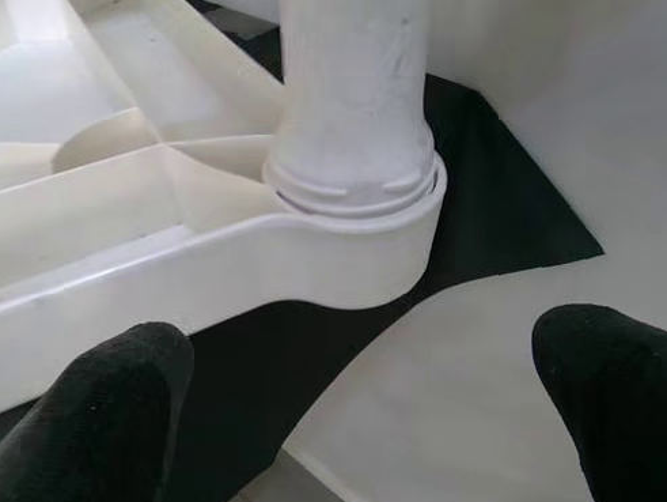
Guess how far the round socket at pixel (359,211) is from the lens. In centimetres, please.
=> Estimated at 18.5 cm.
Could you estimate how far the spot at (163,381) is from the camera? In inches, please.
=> 3.2 in or so.
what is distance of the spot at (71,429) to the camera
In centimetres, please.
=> The spot at (71,429) sits about 6.4 cm away.
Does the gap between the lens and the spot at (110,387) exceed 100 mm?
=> No.
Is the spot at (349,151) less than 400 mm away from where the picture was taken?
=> Yes.
